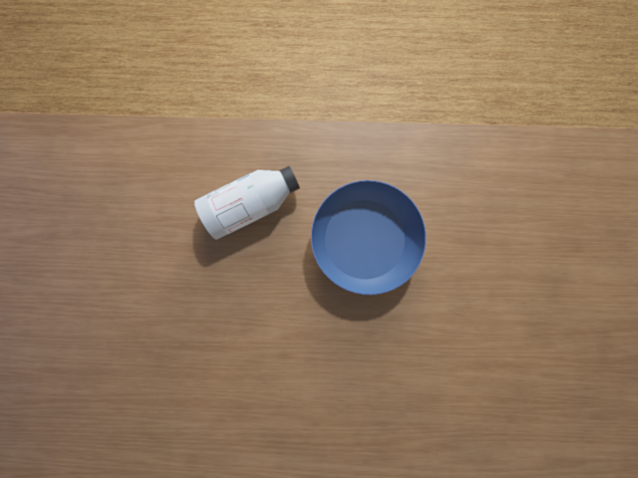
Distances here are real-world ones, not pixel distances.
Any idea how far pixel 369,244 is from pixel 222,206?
179 mm
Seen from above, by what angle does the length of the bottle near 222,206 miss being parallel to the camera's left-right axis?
27 degrees
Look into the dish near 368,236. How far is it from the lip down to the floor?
33 mm
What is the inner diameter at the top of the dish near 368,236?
129 mm
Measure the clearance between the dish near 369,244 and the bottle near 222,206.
33 mm
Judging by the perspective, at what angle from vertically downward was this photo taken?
6 degrees
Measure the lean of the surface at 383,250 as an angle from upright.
90 degrees
